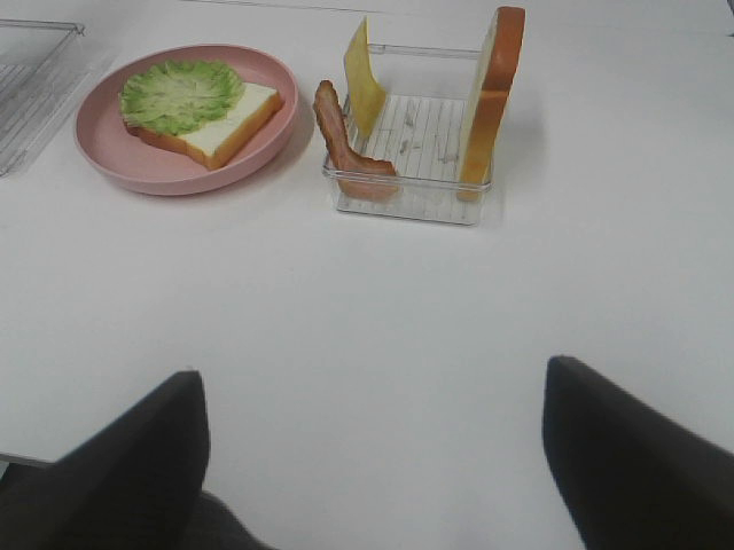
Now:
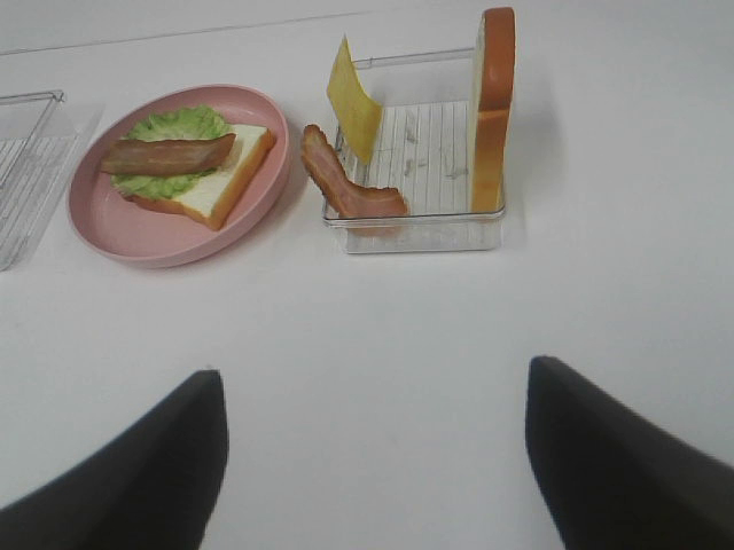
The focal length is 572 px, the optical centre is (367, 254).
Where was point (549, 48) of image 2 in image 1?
[544, 70]
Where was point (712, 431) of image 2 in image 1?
[646, 398]
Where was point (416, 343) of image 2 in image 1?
[391, 293]
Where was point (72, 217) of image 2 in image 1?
[78, 135]
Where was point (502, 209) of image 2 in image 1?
[488, 183]
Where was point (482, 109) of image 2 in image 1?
[485, 88]
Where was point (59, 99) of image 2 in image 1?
[79, 31]
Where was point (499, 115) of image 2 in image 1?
[500, 95]
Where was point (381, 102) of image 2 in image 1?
[386, 89]
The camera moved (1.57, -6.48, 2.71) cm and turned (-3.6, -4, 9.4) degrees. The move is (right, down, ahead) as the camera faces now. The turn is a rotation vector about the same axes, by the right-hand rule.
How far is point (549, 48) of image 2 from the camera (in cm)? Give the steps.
In image 1: (544, 70)
Lens distortion: small
Without the rotation = (544, 70) rotated by (3.6, 4, -9.4) degrees = (556, -7)
Shift in y = -7 - 48 = -55 px
Pixels from centre = -7 - 254 = -261 px
Depth = (focal length * move down - pixels from centre * move ahead) / shift = (572 * (-6.48) - (-261) * 2.71) / (-55) = (-3706.56 - (-707.31)) / (-55) = -2999.25 / (-55) = 54.5 cm
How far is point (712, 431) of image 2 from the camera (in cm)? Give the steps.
In image 1: (646, 398)
Lens distortion: small
Without the rotation = (646, 398) rotated by (3.6, 4, -9.4) degrees = (711, 313)
Shift in y = 313 - 431 = -118 px
Pixels from centre = 313 - 254 = 59 px
Depth = (focal length * move down - pixels from centre * move ahead) / shift = (572 * (-6.48) - 59 * 2.71) / (-118) = (-3706.56 - 159.89) / (-118) = -3866.45 / (-118) = 32.8 cm
